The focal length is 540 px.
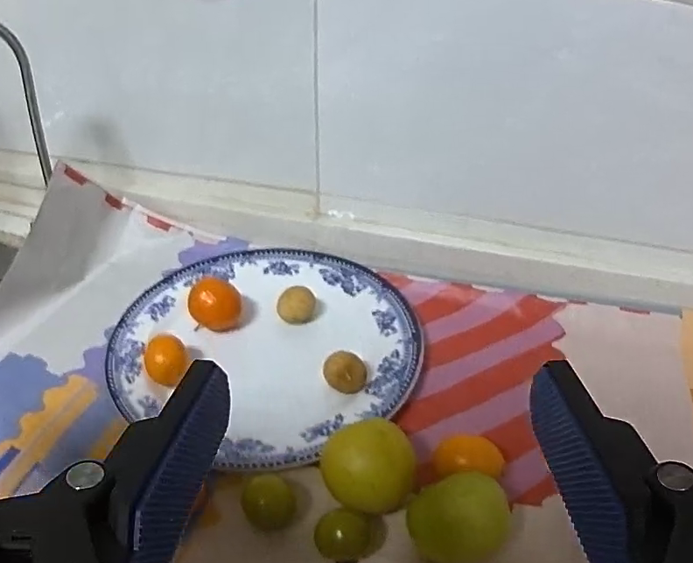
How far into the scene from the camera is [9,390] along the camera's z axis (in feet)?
1.077

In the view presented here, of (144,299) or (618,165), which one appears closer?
(618,165)

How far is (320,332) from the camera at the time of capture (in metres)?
0.387

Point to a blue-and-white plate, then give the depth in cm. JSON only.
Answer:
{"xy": [399, 320], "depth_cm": 38.1}

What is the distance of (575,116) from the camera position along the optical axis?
0.334 m

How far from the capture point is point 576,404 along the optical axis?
0.096 metres

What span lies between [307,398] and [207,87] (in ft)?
0.863

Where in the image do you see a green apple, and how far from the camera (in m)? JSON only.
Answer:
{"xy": [458, 505], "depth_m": 0.225}

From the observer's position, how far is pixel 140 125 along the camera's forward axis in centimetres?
46.2

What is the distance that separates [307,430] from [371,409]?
4.0cm

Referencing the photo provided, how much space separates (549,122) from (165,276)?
333mm

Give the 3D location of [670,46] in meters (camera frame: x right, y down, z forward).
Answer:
(0.212, -0.149, 0.282)

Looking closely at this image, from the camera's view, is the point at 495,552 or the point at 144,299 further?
the point at 144,299

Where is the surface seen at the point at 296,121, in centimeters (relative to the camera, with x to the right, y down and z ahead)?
(-4.0, -12.5, 40.9)

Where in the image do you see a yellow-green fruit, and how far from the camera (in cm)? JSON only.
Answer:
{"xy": [368, 464], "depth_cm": 25.0}

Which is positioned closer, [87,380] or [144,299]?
[87,380]

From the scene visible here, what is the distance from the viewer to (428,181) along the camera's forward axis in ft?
1.317

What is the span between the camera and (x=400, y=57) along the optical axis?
1.158 ft

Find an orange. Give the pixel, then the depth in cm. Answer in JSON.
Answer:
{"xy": [466, 457], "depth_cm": 26.7}

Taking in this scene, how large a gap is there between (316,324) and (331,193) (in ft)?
0.364

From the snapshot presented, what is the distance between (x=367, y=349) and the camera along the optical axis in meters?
0.366
